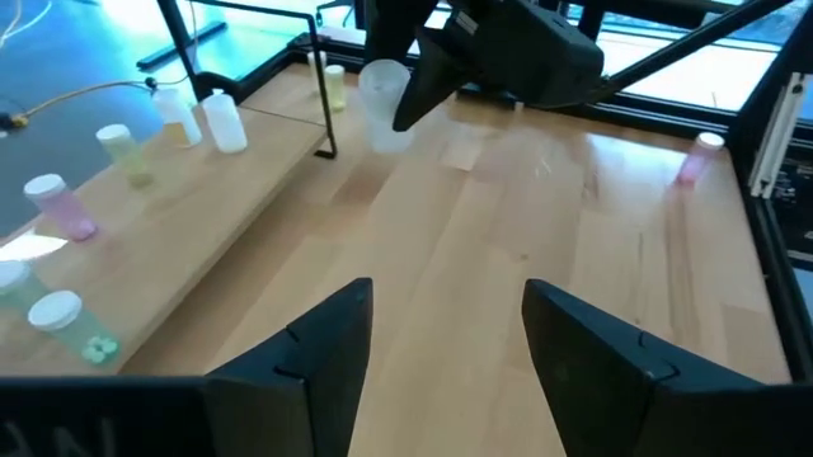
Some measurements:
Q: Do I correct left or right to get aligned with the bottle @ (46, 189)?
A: Left.
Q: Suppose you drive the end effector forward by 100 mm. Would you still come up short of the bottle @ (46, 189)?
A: Yes.
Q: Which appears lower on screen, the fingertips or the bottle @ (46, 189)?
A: The fingertips.
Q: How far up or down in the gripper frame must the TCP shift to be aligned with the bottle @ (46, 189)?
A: 28 mm down.
